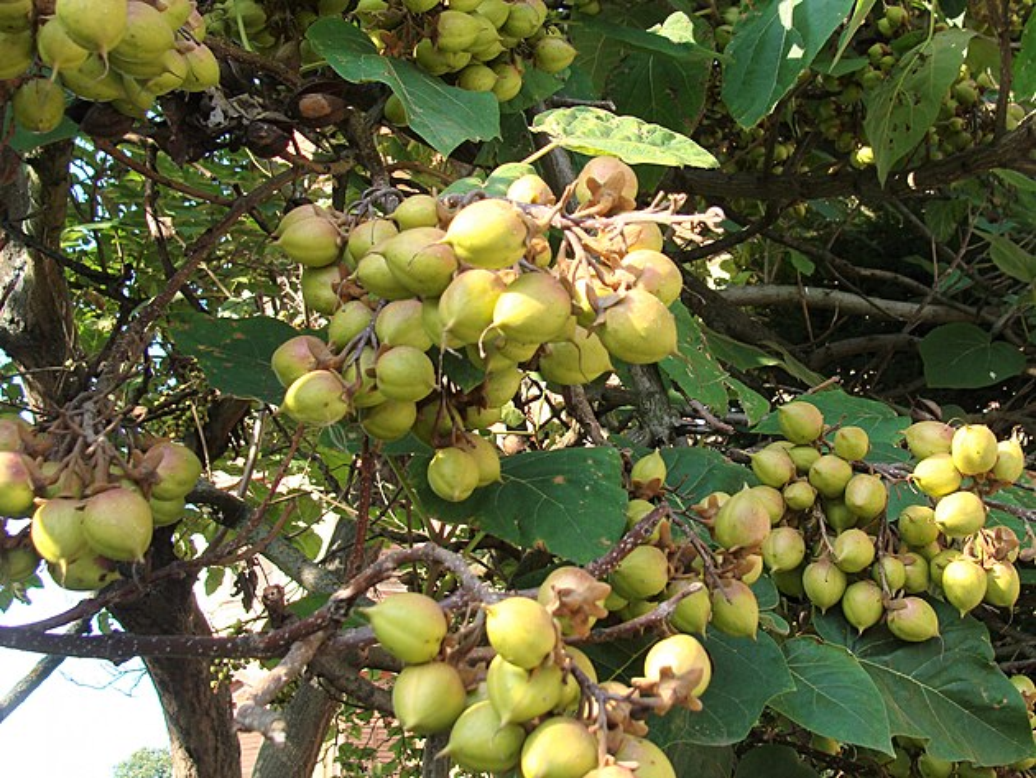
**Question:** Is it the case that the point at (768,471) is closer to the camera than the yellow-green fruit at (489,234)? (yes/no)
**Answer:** no

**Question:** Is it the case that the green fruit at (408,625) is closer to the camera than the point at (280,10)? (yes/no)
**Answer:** yes

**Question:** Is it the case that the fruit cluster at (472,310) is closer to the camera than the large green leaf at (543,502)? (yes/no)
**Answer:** yes

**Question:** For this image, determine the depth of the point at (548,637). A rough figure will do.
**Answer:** The depth is 64 centimetres.

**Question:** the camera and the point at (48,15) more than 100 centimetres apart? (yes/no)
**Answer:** no

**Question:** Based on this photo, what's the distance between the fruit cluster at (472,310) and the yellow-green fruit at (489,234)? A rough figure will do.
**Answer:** I get 3 centimetres.

